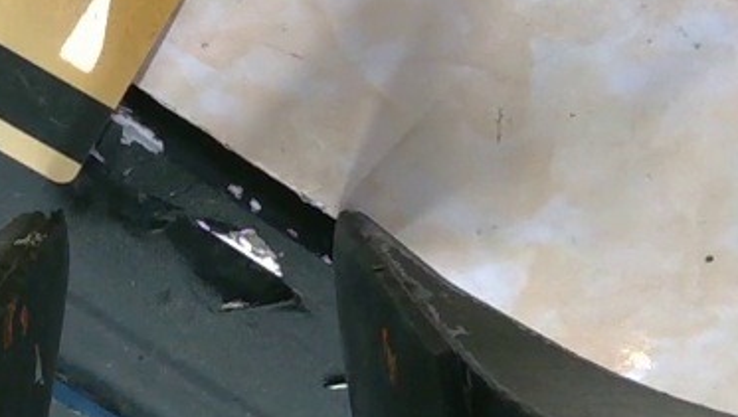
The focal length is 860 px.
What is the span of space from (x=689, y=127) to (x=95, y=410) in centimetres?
12.1

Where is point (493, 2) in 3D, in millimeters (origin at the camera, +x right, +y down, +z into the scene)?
(18, -30, 128)

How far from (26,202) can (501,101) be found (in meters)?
0.084

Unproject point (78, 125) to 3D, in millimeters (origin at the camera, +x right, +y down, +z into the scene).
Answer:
(-49, -14, 138)

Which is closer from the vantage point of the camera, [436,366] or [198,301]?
[436,366]

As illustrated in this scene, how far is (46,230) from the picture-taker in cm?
12.9

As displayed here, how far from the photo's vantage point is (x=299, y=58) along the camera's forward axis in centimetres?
13.3

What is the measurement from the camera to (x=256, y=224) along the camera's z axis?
149 mm

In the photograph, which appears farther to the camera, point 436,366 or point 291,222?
point 291,222

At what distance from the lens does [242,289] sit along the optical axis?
0.157 m

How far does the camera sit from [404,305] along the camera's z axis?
0.339 ft

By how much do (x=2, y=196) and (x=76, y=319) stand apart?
2.9cm

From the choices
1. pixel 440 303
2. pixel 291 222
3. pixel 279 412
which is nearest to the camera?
pixel 440 303

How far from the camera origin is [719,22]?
129 millimetres

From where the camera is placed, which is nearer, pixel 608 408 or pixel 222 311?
pixel 608 408

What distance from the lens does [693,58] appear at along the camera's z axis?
13.3cm

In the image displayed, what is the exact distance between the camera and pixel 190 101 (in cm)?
13.8

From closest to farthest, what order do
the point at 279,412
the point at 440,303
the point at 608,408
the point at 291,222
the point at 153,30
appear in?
the point at 608,408, the point at 440,303, the point at 153,30, the point at 291,222, the point at 279,412

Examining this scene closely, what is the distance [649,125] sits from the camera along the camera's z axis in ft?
0.456

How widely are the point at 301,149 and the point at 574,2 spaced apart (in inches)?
1.87

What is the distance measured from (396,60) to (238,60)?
25 mm

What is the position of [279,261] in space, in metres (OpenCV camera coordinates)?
(-0.016, 0.009, 0.154)

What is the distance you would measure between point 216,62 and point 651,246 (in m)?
0.077
